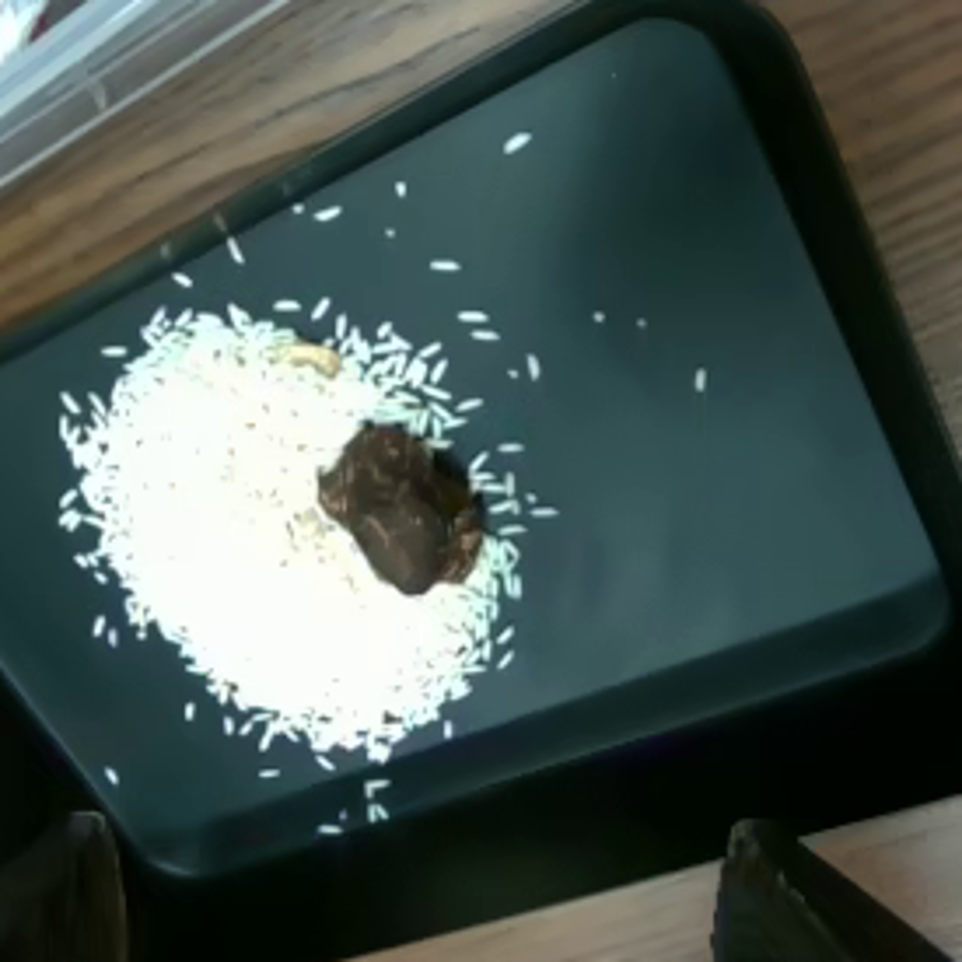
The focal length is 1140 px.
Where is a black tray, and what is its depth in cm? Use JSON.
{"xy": [778, 666], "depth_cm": 28.8}
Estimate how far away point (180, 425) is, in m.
0.29
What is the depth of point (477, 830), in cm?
31.5
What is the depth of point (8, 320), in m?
0.28
